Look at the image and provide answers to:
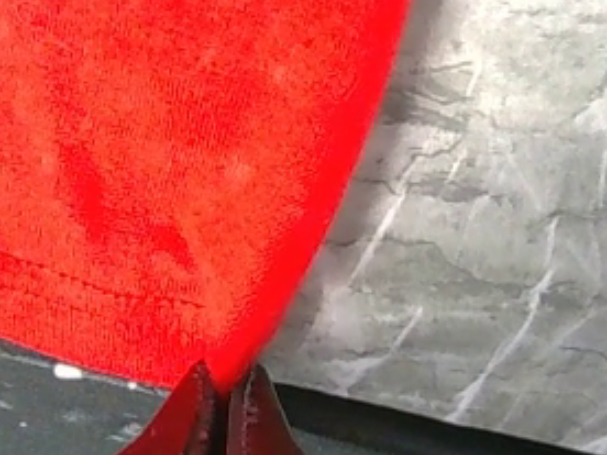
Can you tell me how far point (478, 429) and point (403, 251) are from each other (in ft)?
0.118

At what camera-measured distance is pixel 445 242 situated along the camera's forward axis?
12.2 cm

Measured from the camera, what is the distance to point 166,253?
5.21 inches

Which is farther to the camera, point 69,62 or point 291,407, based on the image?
point 291,407

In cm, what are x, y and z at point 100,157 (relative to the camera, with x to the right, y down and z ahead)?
(-3.0, -1.0, 12.7)

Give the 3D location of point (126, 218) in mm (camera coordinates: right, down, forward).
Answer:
(-27, -1, 131)

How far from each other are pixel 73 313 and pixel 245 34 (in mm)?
59

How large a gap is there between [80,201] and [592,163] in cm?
7.4

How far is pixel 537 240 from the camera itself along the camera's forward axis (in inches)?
4.64

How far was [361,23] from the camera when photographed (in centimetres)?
10.7

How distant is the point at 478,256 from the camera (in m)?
0.122

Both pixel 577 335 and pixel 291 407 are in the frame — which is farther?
pixel 291 407

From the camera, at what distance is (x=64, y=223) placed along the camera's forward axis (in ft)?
0.442

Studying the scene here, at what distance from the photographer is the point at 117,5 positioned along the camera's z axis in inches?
4.52

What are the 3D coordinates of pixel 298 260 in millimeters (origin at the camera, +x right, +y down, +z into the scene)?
(-1, 5, 126)

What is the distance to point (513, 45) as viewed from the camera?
10.5cm

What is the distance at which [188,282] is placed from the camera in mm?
134

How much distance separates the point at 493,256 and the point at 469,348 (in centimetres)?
1.7
